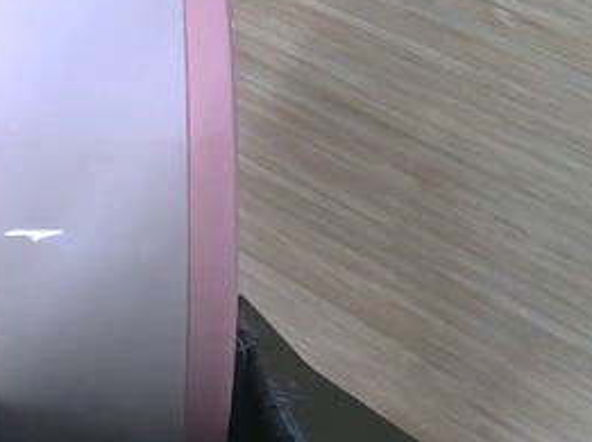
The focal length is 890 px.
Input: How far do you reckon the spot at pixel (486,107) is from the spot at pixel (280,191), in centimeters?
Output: 6.4 cm.
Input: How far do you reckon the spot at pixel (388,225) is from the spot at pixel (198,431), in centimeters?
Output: 17.7 cm.
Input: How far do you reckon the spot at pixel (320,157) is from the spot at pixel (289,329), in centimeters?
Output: 5.3 cm.
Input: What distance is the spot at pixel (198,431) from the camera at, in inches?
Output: 3.9 in.
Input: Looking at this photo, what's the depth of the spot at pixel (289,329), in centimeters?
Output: 27.2 cm.
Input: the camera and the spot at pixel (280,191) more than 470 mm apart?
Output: No.
